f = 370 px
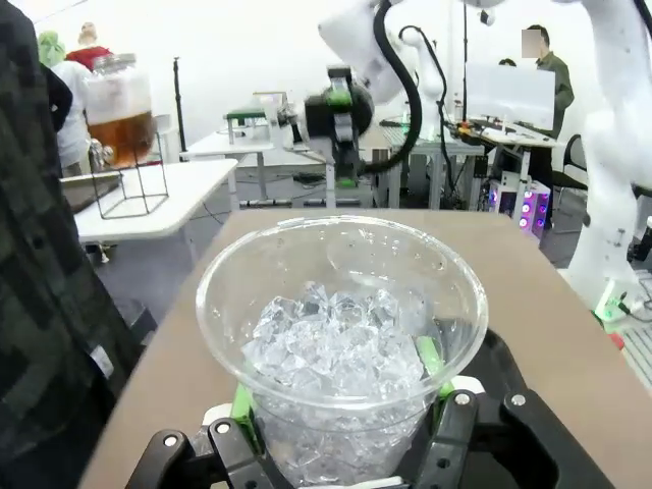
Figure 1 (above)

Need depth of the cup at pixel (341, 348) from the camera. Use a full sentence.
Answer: The estimated depth of the cup at pixel (341, 348) from the camera is 12.7 cm.
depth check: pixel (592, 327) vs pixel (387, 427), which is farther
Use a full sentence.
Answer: Given pixel (592, 327) and pixel (387, 427), the farther one from the lens is pixel (592, 327).
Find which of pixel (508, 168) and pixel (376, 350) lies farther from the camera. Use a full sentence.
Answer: Of pixel (508, 168) and pixel (376, 350), the more remote from the camera is pixel (508, 168).
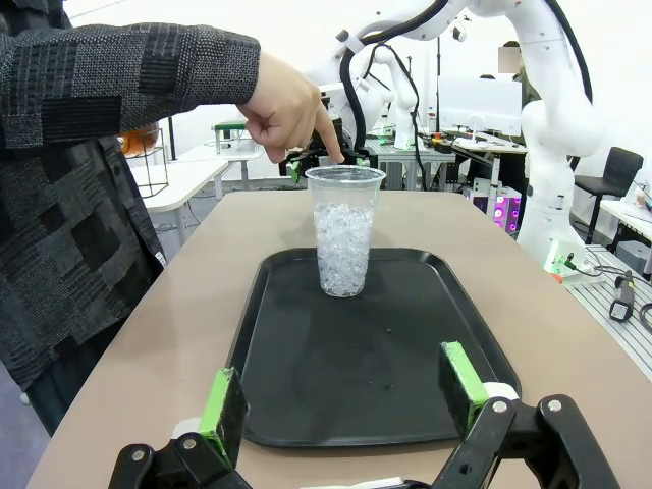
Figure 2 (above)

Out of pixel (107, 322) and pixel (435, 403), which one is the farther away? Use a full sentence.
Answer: Out of pixel (107, 322) and pixel (435, 403), the one further from the camera is pixel (107, 322).
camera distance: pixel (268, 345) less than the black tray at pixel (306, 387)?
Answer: No
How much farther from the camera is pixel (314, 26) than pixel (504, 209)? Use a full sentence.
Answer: Measured from the camera, pixel (314, 26) sits behind pixel (504, 209) by 41.4 cm.
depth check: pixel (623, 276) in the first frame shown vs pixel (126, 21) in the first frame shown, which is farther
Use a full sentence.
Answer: Ranking pixel (623, 276) in the first frame shown and pixel (126, 21) in the first frame shown by depth, the farther comes out as pixel (126, 21) in the first frame shown.
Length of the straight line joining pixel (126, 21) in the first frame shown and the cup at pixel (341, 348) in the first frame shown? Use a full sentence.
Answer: The distance of pixel (126, 21) in the first frame shown from the cup at pixel (341, 348) in the first frame shown is about 390.5 cm.
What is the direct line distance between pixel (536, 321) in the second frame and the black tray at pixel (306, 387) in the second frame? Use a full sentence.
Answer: Pixel (536, 321) in the second frame and the black tray at pixel (306, 387) in the second frame sit about 28.9 cm from each other.
